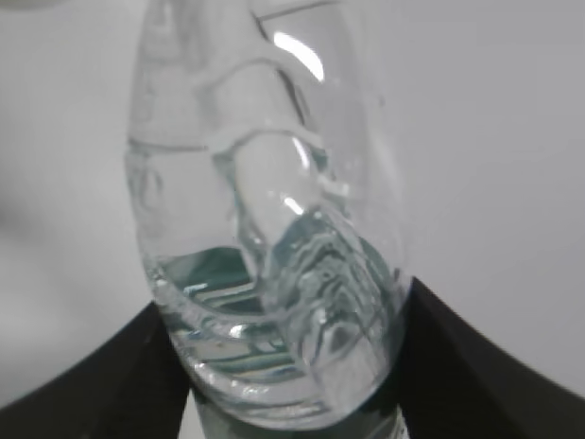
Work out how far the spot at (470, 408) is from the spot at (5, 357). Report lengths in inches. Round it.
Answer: 7 inches.
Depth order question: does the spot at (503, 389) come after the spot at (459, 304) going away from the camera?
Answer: No.
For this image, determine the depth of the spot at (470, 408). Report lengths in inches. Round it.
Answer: 3 inches.
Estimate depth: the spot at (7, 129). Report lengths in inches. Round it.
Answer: 8 inches.
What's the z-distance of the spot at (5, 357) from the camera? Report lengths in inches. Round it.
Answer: 7 inches.
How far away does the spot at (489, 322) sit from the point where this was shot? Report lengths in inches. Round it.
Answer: 14 inches.
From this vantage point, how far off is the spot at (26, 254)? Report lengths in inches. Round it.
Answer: 8 inches.
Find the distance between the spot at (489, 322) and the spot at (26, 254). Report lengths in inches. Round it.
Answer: 12 inches.
